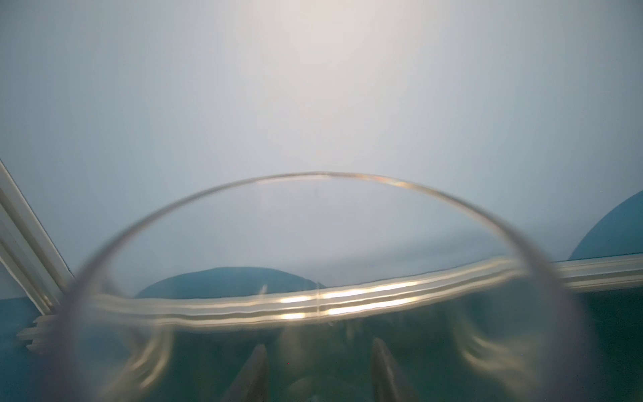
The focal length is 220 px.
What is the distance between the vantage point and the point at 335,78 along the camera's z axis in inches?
9.06

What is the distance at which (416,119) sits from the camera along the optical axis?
0.826 ft

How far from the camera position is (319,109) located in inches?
9.51

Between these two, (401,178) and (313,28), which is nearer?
(313,28)

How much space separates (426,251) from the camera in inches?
13.19

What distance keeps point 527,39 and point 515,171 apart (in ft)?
0.431

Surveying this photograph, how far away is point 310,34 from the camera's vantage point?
213 mm

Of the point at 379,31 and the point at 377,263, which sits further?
the point at 377,263

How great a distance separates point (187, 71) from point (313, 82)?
0.408ft

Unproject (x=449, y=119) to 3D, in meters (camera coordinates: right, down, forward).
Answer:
(0.151, -0.109, 0.254)

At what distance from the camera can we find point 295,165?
0.872ft

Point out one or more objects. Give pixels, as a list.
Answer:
- wine glass (400,183)

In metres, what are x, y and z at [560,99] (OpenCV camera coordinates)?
(0.272, -0.129, 0.252)

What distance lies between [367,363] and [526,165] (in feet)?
0.994

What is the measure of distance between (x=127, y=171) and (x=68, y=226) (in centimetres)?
11.1

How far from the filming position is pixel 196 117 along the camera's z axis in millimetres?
238

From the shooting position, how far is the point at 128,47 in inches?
8.25

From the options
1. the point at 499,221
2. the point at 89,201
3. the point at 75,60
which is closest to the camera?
the point at 75,60
